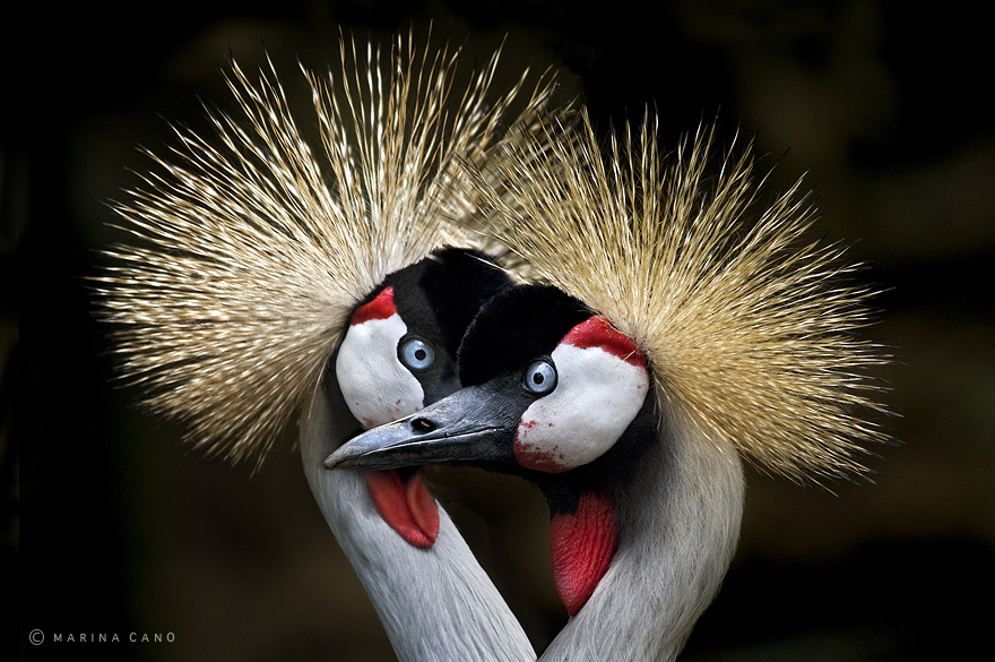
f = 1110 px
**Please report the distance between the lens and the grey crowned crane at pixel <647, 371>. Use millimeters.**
approximately 367 mm

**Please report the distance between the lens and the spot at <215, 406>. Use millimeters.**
approximately 418 mm

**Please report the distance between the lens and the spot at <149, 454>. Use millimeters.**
approximately 454 mm

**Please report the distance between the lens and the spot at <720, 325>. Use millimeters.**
approximately 357 mm

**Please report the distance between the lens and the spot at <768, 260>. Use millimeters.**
approximately 373 mm

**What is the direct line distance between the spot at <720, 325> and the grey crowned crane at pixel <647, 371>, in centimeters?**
approximately 2.9 cm

